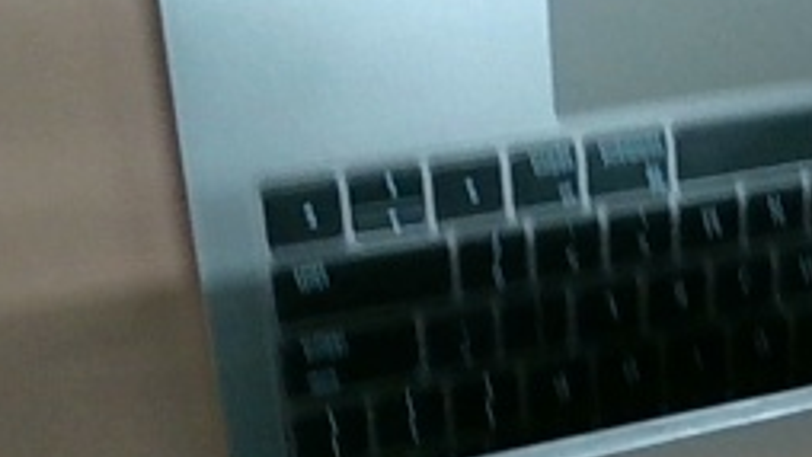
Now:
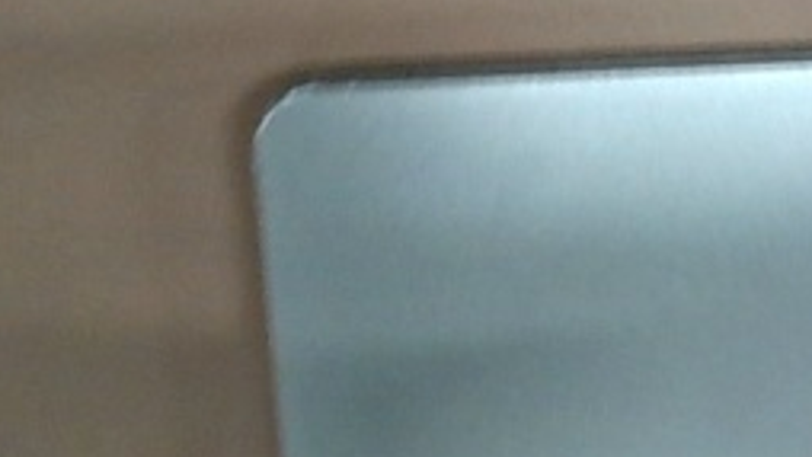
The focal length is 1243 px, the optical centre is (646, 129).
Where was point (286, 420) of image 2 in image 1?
[168, 37]
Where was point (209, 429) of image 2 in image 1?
[105, 55]
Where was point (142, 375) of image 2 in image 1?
[46, 5]
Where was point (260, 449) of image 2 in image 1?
[148, 73]
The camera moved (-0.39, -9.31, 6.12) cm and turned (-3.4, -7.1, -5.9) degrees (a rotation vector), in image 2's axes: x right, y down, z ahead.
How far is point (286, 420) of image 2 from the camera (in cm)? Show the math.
Match in image 1: (168, 37)
Lens distortion: small
With the camera's turn undone = (168, 37) rotated by (3.4, 7.1, 5.9) degrees = (350, -72)
Parallax in y = -72 − 420 = -492 px
Pixels from centre = -72 − 129 = -201 px
Depth = (focal length × move down − pixels from centre × move ahead) / parallax = (1243 × (-9.31) − (-201) × 6.12) / (-492) = (-11572.33 − (-1230.12)) / (-492) = -10342.21 / (-492) = 21.0 cm
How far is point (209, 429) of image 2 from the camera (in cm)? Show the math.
Match in image 1: (105, 55)
Lens distortion: small
With the camera's turn undone = (105, 55) rotated by (3.4, 7.1, 5.9) degrees = (290, -60)
Parallax in y = -60 − 429 = -489 px
Pixels from centre = -60 − 129 = -189 px
Depth = (focal length × move down − pixels from centre × move ahead) / parallax = (1243 × (-9.31) − (-189) × 6.12) / (-489) = (-11572.33 − (-1156.68)) / (-489) = -10415.65 / (-489) = 21.3 cm
